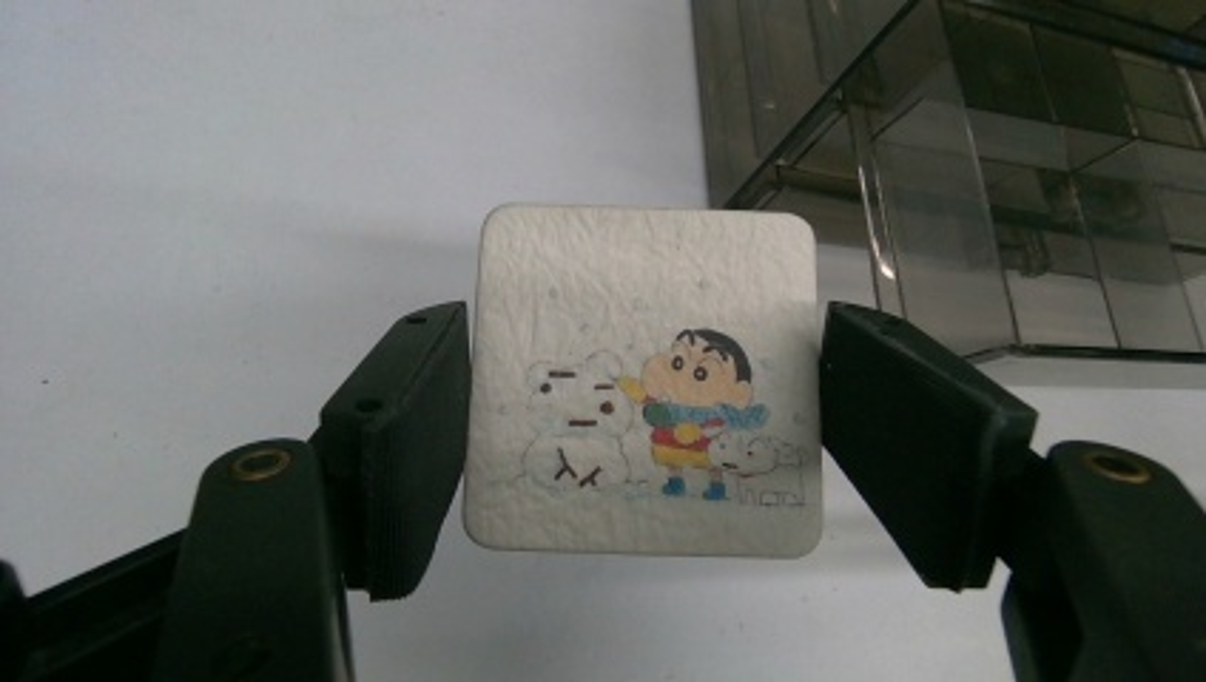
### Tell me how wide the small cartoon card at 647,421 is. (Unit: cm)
5.1 centimetres

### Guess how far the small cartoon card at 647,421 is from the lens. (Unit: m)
0.090 metres

